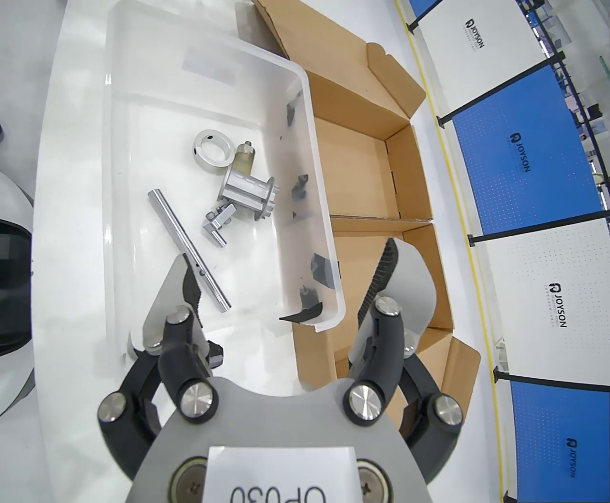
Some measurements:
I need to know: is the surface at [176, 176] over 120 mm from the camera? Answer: Yes
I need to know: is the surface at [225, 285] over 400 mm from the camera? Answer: No
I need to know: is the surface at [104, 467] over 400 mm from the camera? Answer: No
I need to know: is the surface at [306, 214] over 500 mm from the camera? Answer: No
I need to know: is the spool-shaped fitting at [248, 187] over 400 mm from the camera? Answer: No
